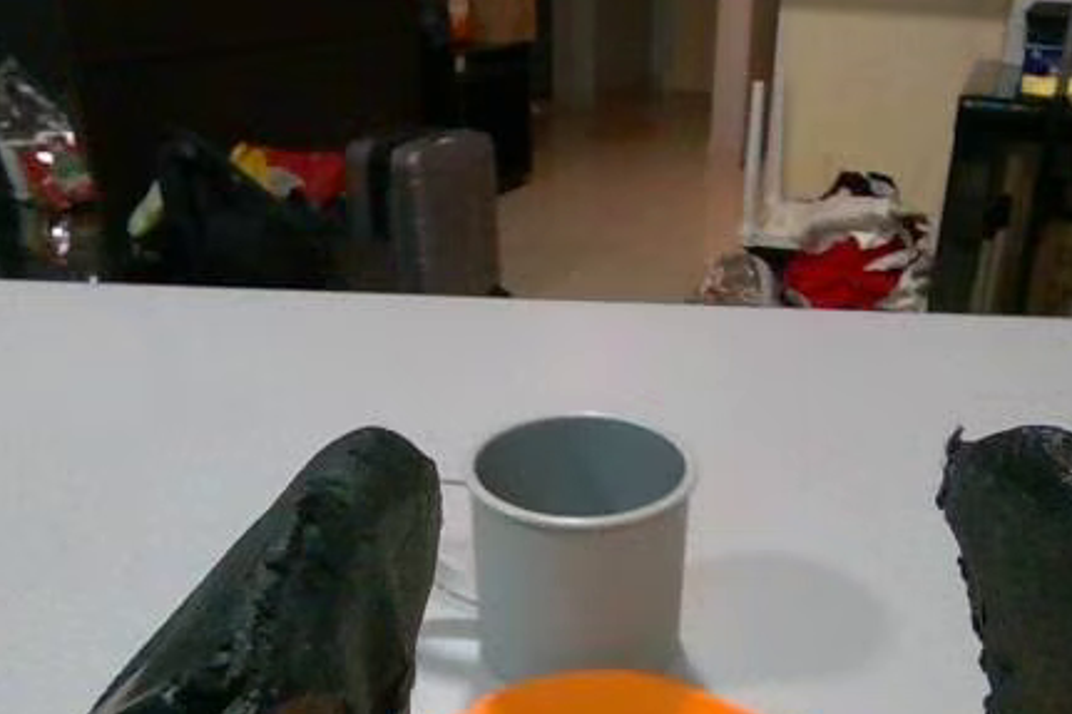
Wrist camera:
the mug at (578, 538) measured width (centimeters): 7.2
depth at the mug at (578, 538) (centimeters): 32.7
